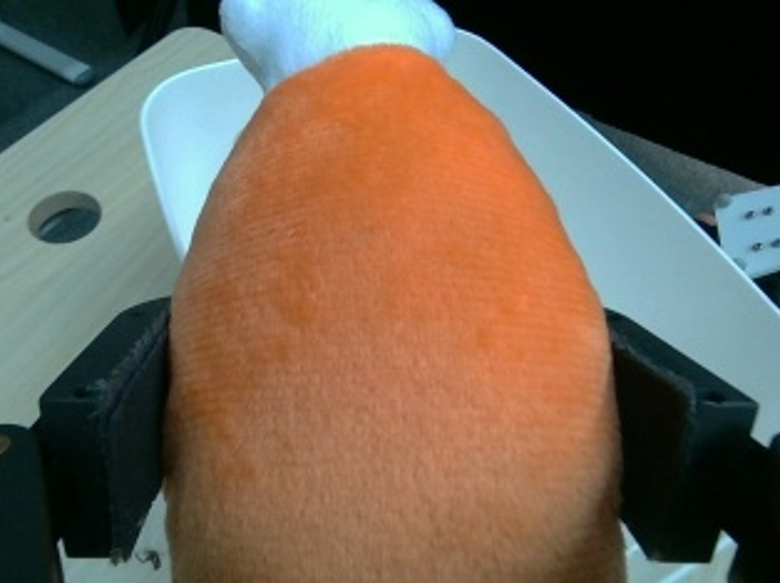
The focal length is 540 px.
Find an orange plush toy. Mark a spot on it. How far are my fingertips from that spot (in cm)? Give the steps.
Where the fingertips would meet: pixel (364, 333), depth: about 11.4 cm
Orange plush toy: pixel (393, 452), depth: about 6.2 cm
Forward = object depth - fingertip depth = 6.2 - 11.4 = -5.2 cm
Right of the fingertips: about -0.1 cm
Down from the fingertips: about 1.0 cm
Total distance = sqrt(forward^2 + right^2 + down^2) = sqrt((-5.2)^2 + (-0.1)^2 + 1.0^2) = 5.3 cm
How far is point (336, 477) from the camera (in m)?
0.062
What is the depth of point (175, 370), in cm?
7.8
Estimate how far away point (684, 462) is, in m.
0.066
